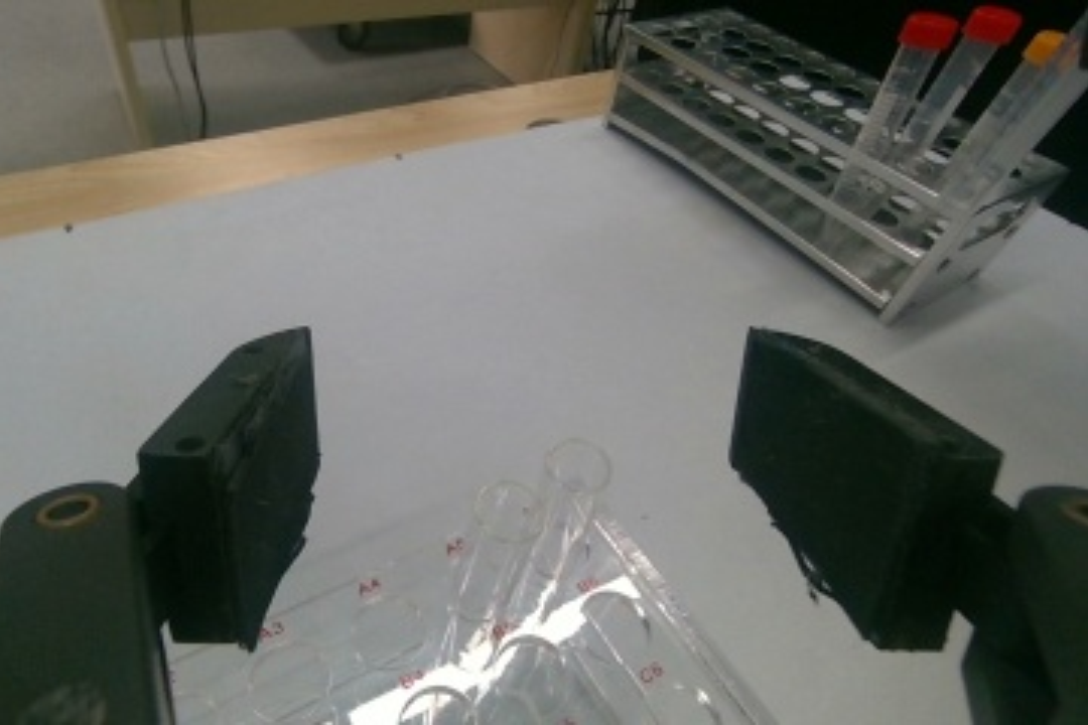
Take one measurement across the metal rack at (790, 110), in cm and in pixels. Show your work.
Physical size ≈ 25.2 cm
Opposite edges: (617, 77), (995, 254)
Size in pixels = sqrt((995 - 617)^2 + (254 - 77)^2) = 417 px
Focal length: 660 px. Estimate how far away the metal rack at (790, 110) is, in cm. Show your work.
Distance from the camera = focal length * physical size / size in pixels = 660 * 25.2 / 417 = 39.9 cm
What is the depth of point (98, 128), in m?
1.737
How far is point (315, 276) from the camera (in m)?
0.344
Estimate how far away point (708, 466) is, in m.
0.281
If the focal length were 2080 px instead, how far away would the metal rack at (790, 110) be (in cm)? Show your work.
Distance from the camera = focal length * physical size / size in pixels = 2080 * 25.2 / 417 = 125.7 cm
